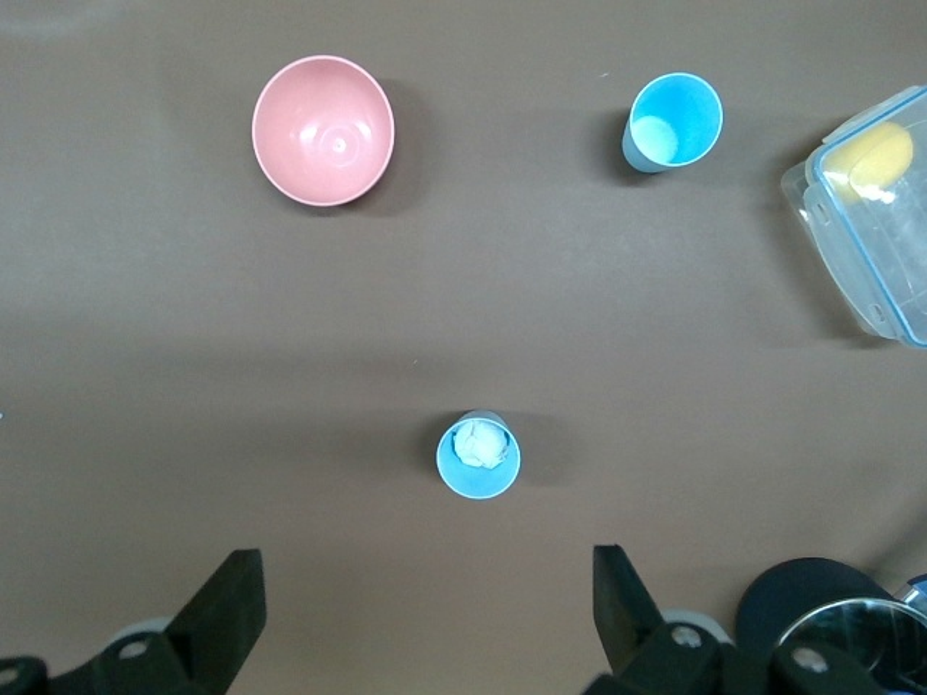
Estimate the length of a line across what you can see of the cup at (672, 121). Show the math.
Actual size ≈ 8.4 cm
Edge pixels: (672, 74), (672, 168)
Size in the image = 168 - 74 = 94 px
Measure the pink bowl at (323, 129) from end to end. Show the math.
Actual size ≈ 13.5 cm
Edge pixels: (271, 182), (374, 79)
Size in the image = √((374 - 271)² + (182 - 79)²) = 146 px
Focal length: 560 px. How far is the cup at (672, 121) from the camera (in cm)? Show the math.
Depth = focal length · actual size / size in the image = 560 · 8.4 / 94 = 50.0 cm
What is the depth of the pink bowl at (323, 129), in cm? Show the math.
Depth = focal length · actual size / size in the image = 560 · 13.5 / 146 = 51.8 cm
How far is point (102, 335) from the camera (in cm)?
60.7
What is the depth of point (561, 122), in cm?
54.8
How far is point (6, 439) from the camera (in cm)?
63.0
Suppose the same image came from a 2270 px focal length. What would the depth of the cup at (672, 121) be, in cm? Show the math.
Depth = focal length · actual size / size in the image = 2270 · 8.4 / 94 = 202.9 cm
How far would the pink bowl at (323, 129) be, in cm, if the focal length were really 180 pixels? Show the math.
Depth = focal length · actual size / size in the image = 180 · 13.5 / 146 = 16.6 cm
